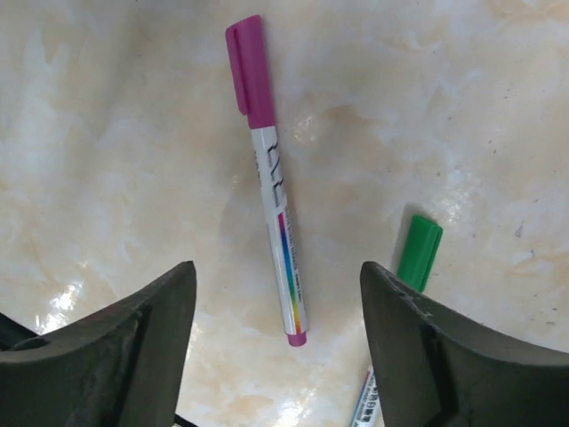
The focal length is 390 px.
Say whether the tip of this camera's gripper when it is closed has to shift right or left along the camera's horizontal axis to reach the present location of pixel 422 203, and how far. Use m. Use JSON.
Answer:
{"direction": "right", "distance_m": 0.060}

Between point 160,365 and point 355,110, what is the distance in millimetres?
115

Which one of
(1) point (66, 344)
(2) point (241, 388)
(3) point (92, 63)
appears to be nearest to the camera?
(1) point (66, 344)

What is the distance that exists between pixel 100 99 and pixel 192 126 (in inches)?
1.66

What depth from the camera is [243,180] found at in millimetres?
168

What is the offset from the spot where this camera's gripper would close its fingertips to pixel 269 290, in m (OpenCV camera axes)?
(-0.005, 0.015, 0.032)

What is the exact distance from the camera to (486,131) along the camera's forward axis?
150 mm

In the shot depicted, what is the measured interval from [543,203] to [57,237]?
0.221 meters

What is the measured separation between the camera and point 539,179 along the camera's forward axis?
0.499 feet

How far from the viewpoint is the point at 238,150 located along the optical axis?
0.542 feet

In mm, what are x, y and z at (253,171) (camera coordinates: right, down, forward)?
(-13, -18, 167)

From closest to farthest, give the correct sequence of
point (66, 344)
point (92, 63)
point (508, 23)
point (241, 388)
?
point (66, 344)
point (508, 23)
point (92, 63)
point (241, 388)

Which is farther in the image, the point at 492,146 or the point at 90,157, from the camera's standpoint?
the point at 90,157

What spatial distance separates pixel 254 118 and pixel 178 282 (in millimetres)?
73

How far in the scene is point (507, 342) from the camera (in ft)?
0.245

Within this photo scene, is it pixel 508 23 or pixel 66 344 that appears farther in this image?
pixel 508 23

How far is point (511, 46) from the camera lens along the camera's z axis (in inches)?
5.56

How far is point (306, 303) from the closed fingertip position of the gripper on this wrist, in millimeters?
40

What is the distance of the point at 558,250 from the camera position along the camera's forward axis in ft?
0.520

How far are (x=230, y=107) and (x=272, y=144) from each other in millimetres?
24

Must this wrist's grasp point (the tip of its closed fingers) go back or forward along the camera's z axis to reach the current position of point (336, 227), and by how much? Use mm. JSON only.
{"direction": "forward", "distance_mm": 20}

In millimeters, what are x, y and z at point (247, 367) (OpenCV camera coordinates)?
(-19, 78, 194)

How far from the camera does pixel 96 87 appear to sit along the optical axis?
16.6cm

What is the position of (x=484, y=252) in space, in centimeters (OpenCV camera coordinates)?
(8.6, 1.7, 16.3)

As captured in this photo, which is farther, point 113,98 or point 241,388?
point 241,388

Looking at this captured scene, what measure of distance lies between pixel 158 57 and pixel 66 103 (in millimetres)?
48

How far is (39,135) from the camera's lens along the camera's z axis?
17.5cm
